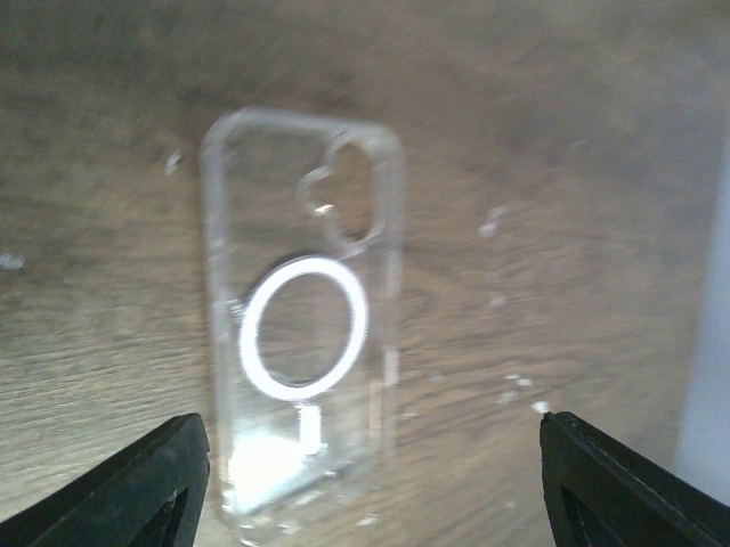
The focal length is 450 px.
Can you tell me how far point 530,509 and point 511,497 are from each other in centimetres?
3.9

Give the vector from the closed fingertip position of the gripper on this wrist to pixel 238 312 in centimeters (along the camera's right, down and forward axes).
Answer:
(-4.6, -2.2, 5.9)

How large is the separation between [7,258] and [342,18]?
135 millimetres

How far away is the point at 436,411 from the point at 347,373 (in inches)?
2.81

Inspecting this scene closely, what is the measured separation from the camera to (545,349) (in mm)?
310

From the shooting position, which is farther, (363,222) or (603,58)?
(603,58)

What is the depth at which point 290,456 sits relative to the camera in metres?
0.178

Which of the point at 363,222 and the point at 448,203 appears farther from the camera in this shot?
the point at 448,203

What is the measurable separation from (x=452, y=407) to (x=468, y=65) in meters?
0.177

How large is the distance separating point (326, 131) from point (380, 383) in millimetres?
113

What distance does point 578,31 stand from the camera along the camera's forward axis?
0.925ft

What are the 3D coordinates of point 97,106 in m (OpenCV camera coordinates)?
(-0.073, -0.046, 0.119)

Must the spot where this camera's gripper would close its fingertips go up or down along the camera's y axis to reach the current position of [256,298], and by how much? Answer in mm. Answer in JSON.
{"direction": "up", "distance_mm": 27}

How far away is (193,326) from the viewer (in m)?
0.145

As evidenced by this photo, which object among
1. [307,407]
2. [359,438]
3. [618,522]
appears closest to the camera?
[618,522]

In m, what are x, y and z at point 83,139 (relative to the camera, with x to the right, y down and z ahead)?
(-0.077, -0.037, 0.118)

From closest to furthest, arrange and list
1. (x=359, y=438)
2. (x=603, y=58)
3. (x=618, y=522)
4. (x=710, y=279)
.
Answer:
1. (x=618, y=522)
2. (x=359, y=438)
3. (x=603, y=58)
4. (x=710, y=279)

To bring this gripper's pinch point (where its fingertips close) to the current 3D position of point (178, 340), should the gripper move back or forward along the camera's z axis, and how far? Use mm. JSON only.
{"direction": "forward", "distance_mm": 47}

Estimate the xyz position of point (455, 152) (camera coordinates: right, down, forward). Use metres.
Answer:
(0.042, -0.061, 0.219)

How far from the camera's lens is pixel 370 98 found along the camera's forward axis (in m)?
0.180

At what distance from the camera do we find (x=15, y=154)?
110 millimetres

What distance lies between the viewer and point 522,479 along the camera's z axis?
0.315 m

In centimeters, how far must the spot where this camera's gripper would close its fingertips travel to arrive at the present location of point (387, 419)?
12.2

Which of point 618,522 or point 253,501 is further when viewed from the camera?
point 253,501

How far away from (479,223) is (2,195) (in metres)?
0.199

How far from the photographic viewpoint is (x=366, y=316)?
0.194 meters

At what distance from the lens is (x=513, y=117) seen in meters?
0.247
